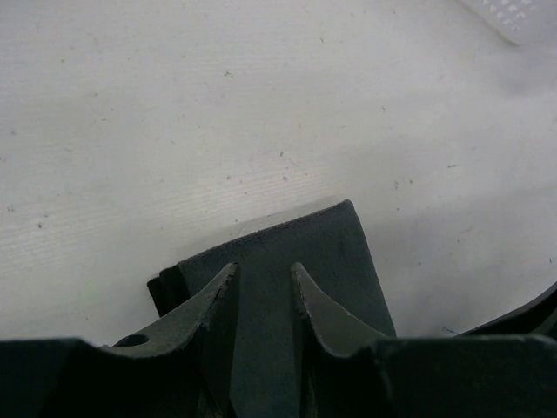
**How far is the fingertip position from the white basket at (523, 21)?**
~34.0 centimetres

